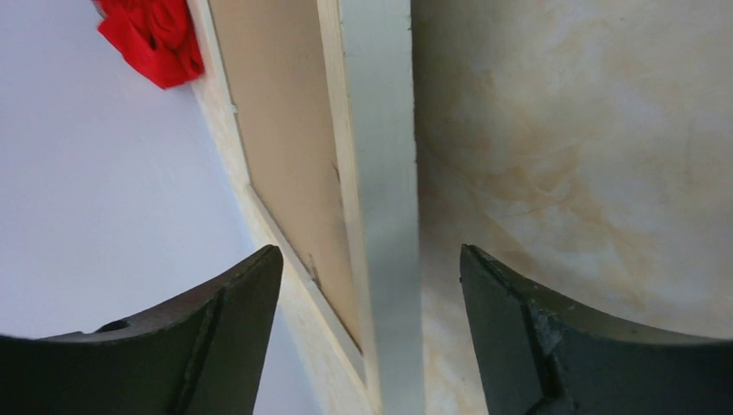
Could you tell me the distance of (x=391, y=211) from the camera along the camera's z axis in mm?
117

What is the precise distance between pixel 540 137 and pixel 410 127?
5.9 centimetres

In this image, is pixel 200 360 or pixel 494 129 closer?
pixel 200 360

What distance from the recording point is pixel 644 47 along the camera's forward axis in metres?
0.104

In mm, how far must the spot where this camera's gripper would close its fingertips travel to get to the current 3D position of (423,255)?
79

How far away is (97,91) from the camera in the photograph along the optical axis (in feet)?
1.743

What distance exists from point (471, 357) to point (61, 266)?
53.1 centimetres

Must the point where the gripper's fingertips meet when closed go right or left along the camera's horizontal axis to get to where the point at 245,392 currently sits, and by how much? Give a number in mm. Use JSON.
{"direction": "left", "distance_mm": 36}

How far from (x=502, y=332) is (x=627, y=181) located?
0.064 metres

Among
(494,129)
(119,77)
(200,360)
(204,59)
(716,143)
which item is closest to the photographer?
(200,360)

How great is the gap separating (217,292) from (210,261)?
51.7 cm

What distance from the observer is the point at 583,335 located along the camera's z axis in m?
0.066

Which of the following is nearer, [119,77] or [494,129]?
[494,129]

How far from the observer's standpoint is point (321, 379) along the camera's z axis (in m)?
0.513

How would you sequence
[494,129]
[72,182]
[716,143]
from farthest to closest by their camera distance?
[72,182], [494,129], [716,143]

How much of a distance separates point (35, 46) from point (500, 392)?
0.695 meters

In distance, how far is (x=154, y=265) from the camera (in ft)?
1.738

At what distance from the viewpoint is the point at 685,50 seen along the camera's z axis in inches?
3.83

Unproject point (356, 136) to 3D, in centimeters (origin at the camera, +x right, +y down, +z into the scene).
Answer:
(-0.5, -2.0, 10.5)

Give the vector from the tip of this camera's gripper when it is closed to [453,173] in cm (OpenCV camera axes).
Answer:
(3.9, -3.6, 3.2)

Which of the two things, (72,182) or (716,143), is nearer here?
(716,143)

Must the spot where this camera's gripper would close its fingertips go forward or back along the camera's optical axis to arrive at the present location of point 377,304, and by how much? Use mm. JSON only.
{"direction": "back", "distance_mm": 21}

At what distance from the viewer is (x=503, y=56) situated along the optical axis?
0.140 m

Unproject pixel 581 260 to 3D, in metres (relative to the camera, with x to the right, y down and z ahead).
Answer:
(0.079, 0.020, 0.141)

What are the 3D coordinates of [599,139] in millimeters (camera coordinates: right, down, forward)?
(74, -22, 122)

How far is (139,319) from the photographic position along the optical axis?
78 millimetres

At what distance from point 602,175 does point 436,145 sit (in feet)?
0.254
